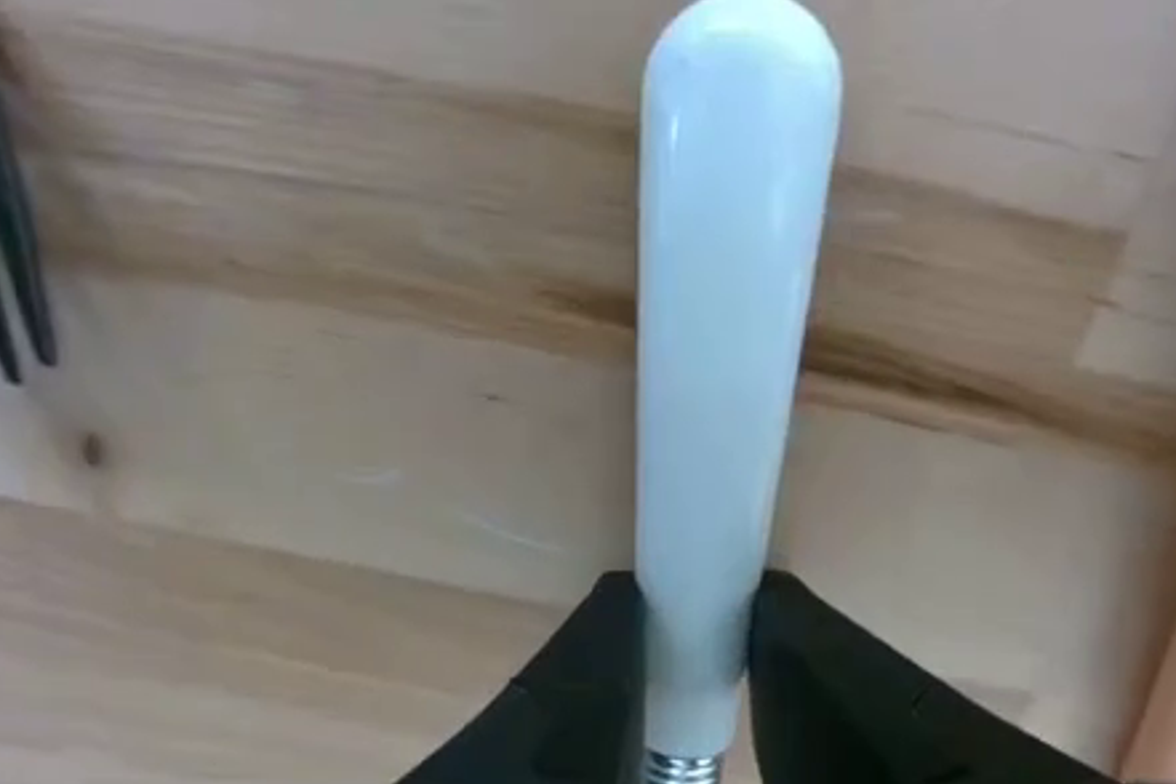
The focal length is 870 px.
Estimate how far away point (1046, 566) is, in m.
0.095
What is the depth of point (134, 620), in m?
0.103
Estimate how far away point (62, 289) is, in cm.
8.6
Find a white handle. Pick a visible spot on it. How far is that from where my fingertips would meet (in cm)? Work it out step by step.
Where the fingertips would meet: at (713, 615), depth ~ 10.9 cm
White handle: at (745, 70), depth ~ 7.1 cm
Ahead = object depth - fingertip depth = 7.1 - 10.9 = -3.8 cm
Right of the fingertips ~ -0.1 cm
Down from the fingertips ~ -5.1 cm
Total distance = sqrt(ahead**2 + right**2 + down**2) = sqrt((-3.8)**2 + (-0.1)**2 + (-5.1)**2) = 6.4 cm
